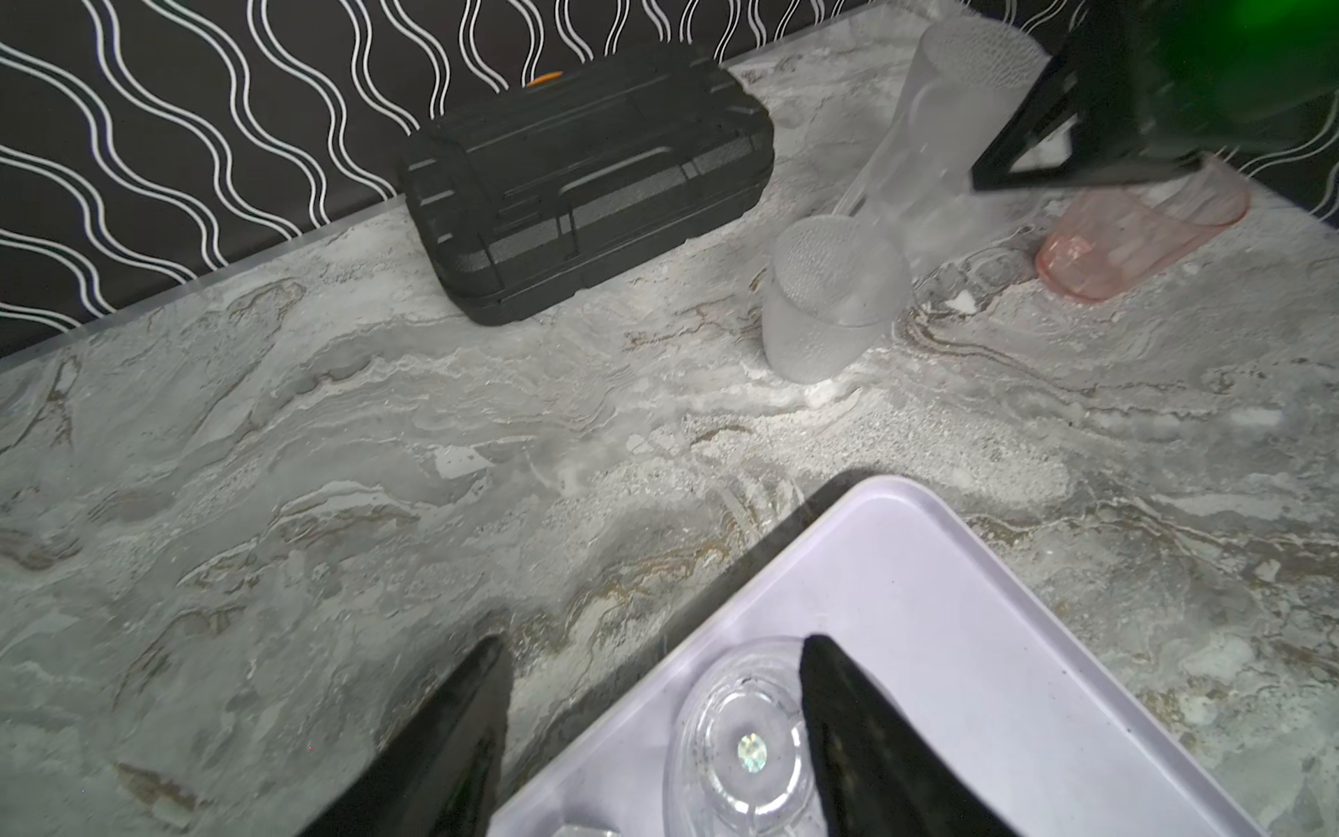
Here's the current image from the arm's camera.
What does the black case measure lengthwise? In millimetres, please. Just the number.
=> 235
Measure how far the lilac tray located at (890, 579) and the black case located at (560, 181) are from each other. In millimetres, please. Just the number.
=> 288
Verify: width of the black case > 260 mm? Reply YES or NO.
=> NO
